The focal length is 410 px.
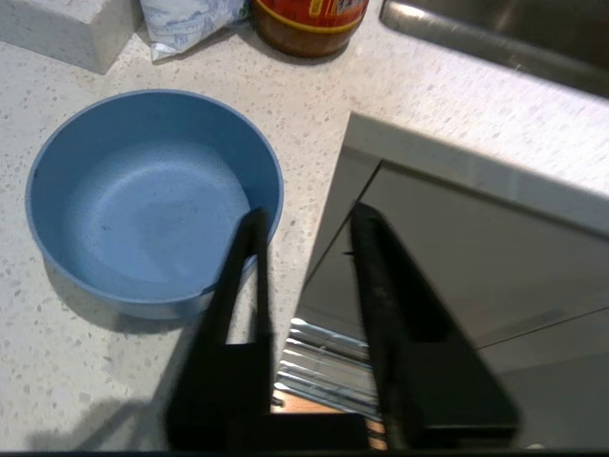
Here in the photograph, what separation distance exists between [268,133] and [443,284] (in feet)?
1.065

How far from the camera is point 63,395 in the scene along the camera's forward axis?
189 millimetres

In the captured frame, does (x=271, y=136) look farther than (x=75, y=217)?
Yes

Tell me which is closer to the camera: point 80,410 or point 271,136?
point 80,410

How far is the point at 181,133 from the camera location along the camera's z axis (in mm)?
228

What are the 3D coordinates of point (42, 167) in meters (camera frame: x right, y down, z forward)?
(-0.117, -0.027, 0.176)

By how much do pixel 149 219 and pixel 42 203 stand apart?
5.7 cm

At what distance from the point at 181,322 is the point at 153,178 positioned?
0.084 m

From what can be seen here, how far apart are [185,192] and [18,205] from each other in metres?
0.098

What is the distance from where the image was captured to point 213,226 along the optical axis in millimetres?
231

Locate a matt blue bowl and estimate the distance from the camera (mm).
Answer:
[153,199], 230 mm

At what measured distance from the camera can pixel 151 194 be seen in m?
0.231

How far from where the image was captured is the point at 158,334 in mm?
210

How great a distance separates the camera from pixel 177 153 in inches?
9.27

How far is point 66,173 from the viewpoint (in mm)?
195

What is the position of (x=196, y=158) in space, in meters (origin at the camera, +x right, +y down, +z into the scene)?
(-0.064, -0.041, 0.238)

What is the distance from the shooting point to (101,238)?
8.41 inches
